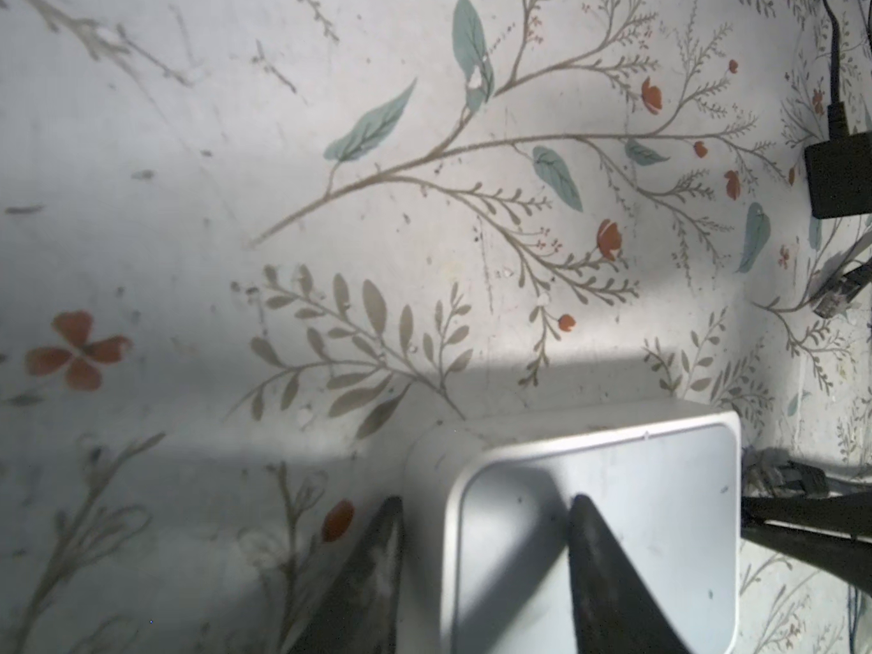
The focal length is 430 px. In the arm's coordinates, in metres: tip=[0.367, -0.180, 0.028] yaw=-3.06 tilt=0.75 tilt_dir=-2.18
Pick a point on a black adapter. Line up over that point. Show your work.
Black adapter: pixel (862, 168)
Spot straight below the gripper: (482, 524)
Error right in the picture: about 0.196 m
Error up in the picture: about 0.104 m
Picture right, in the arm's axes = (cos(yaw), sin(yaw)) = (cos(-3.06), sin(-3.06)) = (-0.997, -0.082)
Picture up, in the arm's axes = (-sin(yaw), cos(yaw)) = (0.082, -0.997)
Move = error right * picture right + error up * picture up = 0.196 * (-0.997, -0.082) + 0.104 * (0.082, -0.997) = (-0.187, -0.120) m
New position = tip + move = (0.367, -0.180) + (-0.187, -0.120) = (0.180, -0.300) m
Length of the move = sqrt((-0.187)^2 + (-0.120)^2) = 0.222 m
Lined up already (within 0.02 m)? 0.222 >= 0.02, so no
